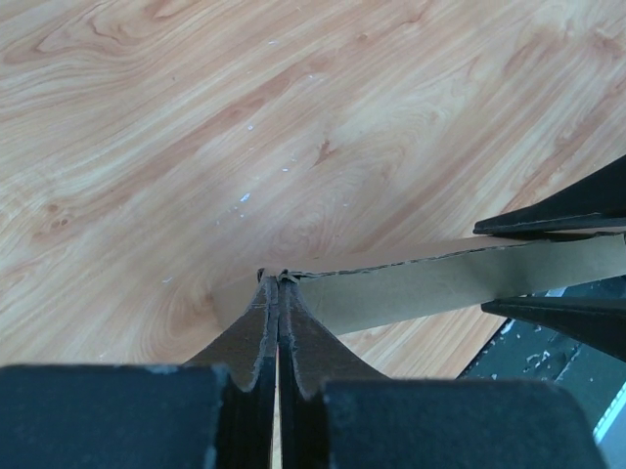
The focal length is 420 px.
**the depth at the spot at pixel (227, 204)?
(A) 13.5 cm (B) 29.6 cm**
B

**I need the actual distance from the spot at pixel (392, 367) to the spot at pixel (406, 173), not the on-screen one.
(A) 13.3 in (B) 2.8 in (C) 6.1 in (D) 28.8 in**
C

